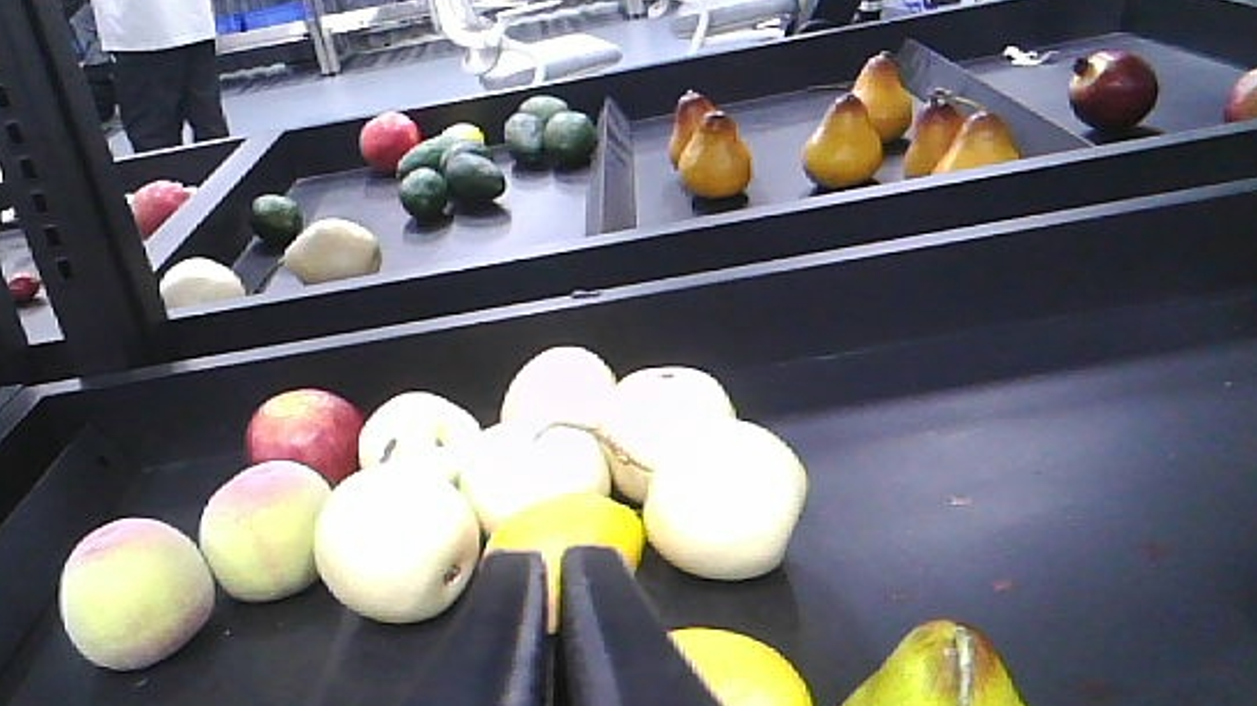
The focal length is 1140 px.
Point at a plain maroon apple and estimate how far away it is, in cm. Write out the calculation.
Position in the image: (392, 133)
Edge pixels: (365, 163), (406, 115)
Size in pixels = √((406 - 365)² + (163 - 115)²) = 63 px
Physical size ≈ 8.4 cm
Distance from the camera = focal length · physical size / size in pixels = 1140 · 8.4 / 63 = 152.0 cm
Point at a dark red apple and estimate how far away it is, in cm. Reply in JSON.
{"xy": [1112, 86], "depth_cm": 109.4}
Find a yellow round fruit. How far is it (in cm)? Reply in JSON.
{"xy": [758, 684], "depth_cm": 44.0}
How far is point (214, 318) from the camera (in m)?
0.91
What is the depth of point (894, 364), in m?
0.78
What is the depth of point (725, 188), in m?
1.16
